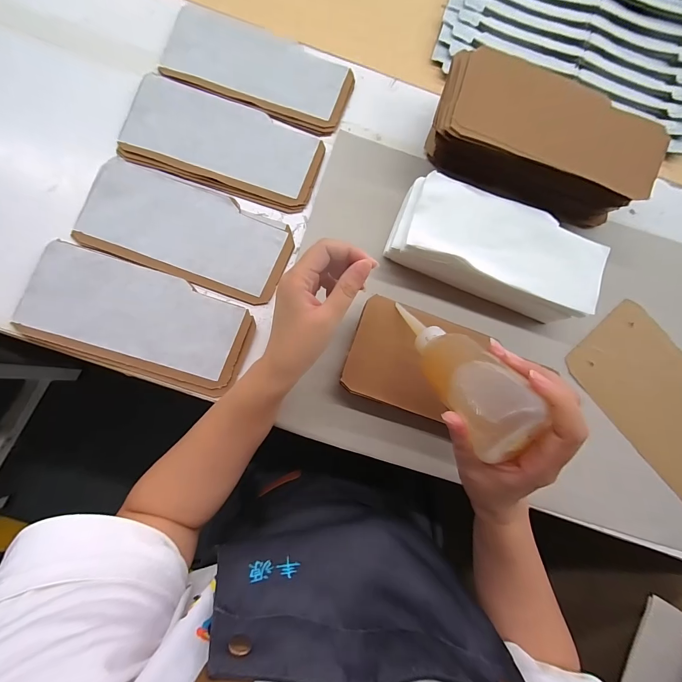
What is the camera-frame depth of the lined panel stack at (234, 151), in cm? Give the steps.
Edges: (129, 110), (316, 177)
Real size across the view ≈ 23.5 cm
Size in the image = √((316 − 129)² + (177 − 110)²) = 199 px
Focal length ≈ 330 px
Distance from the camera = focal length × real size ÷ size in the image = 330 × 23.5 ÷ 199 = 39.0 cm
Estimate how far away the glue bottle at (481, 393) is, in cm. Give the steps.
Edges: (396, 302), (502, 462)
Real size across the view ≈ 16.3 cm
Size in the image = √((502 − 396)² + (462 − 302)²) = 192 px
Distance from the camera = focal length × real size ÷ size in the image = 330 × 16.3 ÷ 192 = 28.0 cm
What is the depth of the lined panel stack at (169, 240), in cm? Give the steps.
Edges: (87, 196), (286, 266)
Real size across the view ≈ 23.8 cm
Size in the image = √((286 − 87)² + (266 − 196)²) = 211 px
Distance from the camera = focal length × real size ÷ size in the image = 330 × 23.8 ÷ 211 = 37.2 cm
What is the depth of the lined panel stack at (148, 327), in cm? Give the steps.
Edges: (27, 283), (244, 353)
Real size across the view ≈ 24.3 cm
Size in the image = √((244 − 27)² + (353 − 283)²) = 228 px
Distance from the camera = focal length × real size ÷ size in the image = 330 × 24.3 ÷ 228 = 35.2 cm
